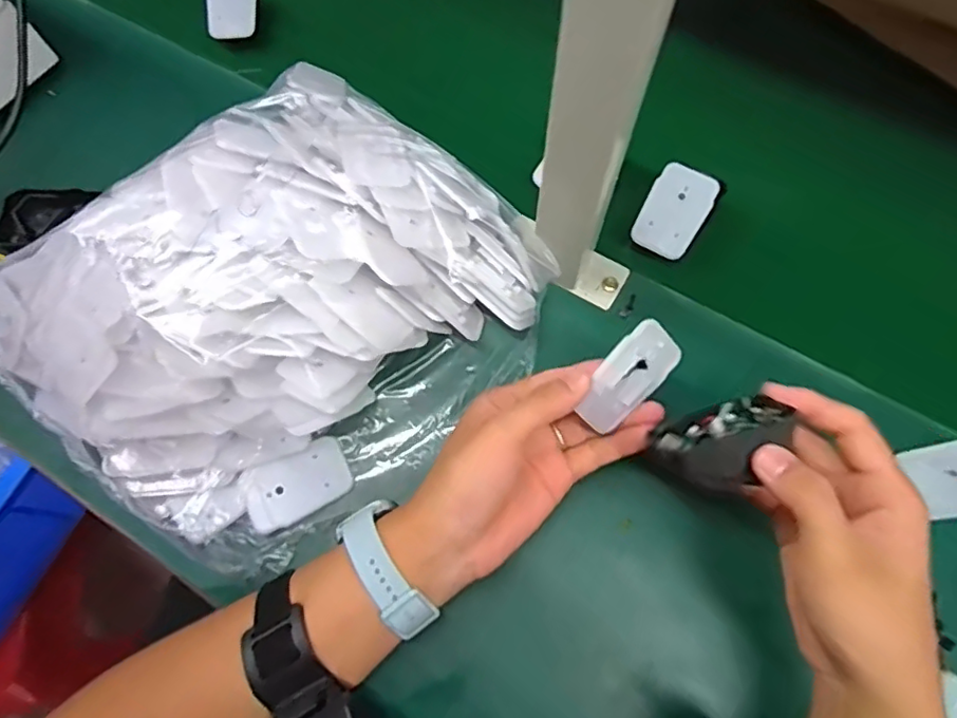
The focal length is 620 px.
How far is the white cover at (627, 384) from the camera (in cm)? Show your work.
Edges: (581, 420), (668, 333)
Real size: about 7.1 cm
Size in pixels = sqrt((668 - 581)^2 + (420 - 333)^2) = 123 px
Distance = focal length * real size / size in pixels = 620 * 7.1 / 123 = 35.8 cm
